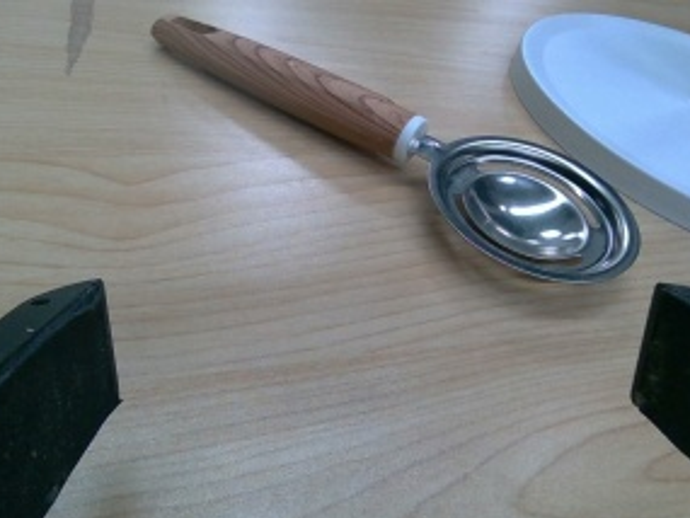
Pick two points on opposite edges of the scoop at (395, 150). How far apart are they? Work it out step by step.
Physical size ≈ 18.9 cm
Endpoints: (179, 57), (635, 253)
Size in pixels = √((635 - 179)² + (253 - 57)²) = 496 px
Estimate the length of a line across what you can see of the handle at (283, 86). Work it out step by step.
Physical size ≈ 1.9 cm
Endpoints: (275, 104), (296, 59)
Size in pixels = √((296 - 275)² + (104 - 59)²) = 50 px
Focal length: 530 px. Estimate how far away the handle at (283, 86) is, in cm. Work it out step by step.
Distance from the camera = focal length × physical size / size in pixels = 530 × 1.9 / 50 = 20.1 cm
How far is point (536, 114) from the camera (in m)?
0.244
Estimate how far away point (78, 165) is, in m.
0.166
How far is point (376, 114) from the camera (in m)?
0.185
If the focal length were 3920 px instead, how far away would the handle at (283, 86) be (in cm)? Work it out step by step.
Distance from the camera = focal length × physical size / size in pixels = 3920 × 1.9 / 50 = 149.0 cm
